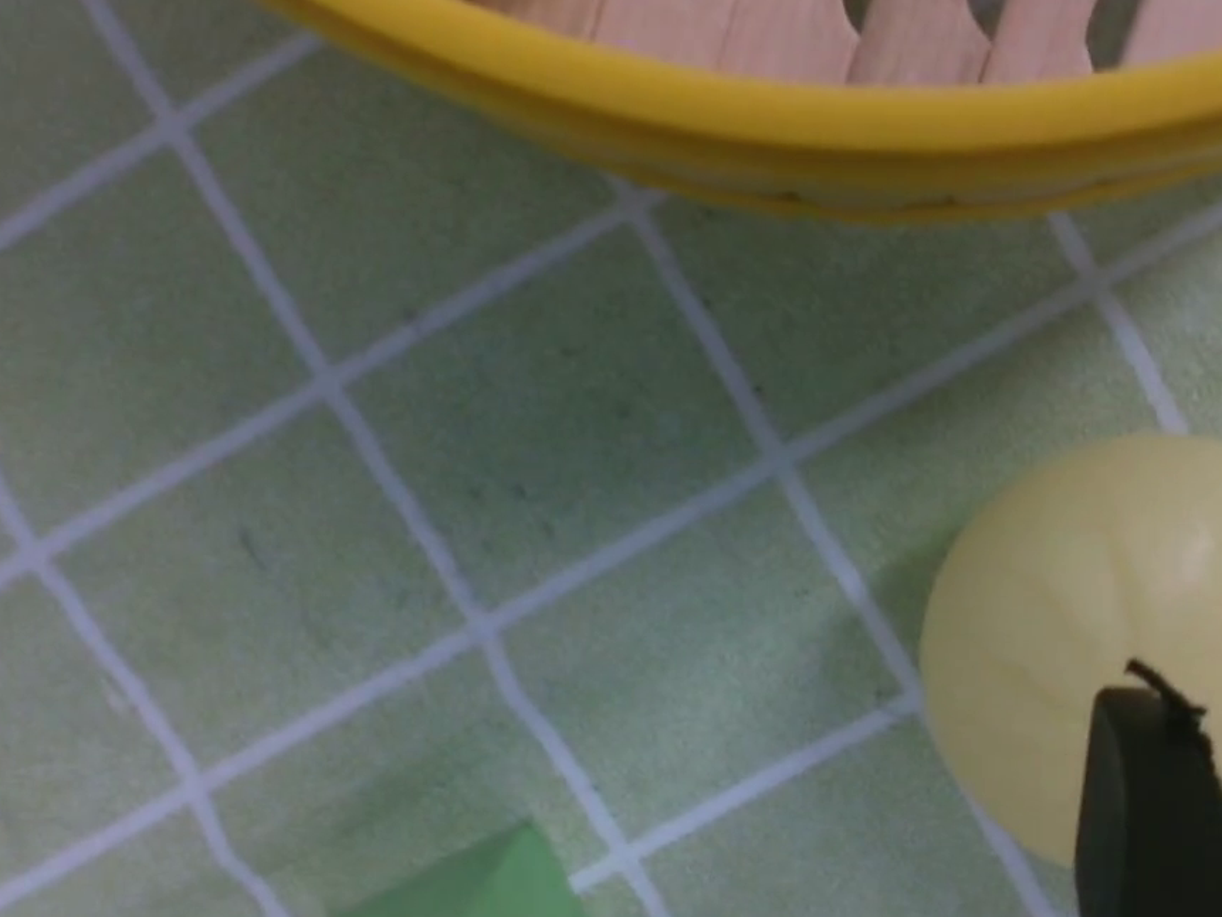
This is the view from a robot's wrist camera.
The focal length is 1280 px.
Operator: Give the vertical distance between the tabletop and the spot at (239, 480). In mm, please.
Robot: It's 0 mm up.
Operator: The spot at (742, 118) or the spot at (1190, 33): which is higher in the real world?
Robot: It's the spot at (742, 118).
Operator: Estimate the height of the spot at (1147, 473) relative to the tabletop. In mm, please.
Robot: It's 27 mm up.
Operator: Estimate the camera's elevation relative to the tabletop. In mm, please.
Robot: The camera is at 172 mm.
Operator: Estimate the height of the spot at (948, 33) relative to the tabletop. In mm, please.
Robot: It's 26 mm up.
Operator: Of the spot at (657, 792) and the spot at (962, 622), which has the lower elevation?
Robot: The spot at (657, 792) is lower.
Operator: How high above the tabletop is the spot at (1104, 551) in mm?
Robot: It's 32 mm up.
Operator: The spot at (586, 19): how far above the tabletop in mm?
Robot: It's 30 mm up.
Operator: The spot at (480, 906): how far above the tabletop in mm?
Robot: Its height is 23 mm.
